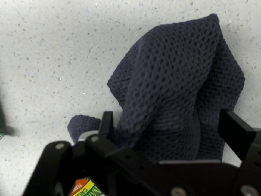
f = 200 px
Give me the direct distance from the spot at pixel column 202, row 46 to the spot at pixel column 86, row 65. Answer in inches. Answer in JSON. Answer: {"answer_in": 4.9}
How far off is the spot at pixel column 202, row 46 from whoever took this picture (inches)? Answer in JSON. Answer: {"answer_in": 5.8}
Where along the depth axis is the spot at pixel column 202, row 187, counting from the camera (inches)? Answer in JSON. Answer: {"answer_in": 3.1}
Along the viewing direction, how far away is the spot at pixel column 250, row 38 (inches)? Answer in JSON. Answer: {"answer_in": 8.4}
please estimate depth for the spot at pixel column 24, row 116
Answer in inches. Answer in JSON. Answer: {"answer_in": 9.3}
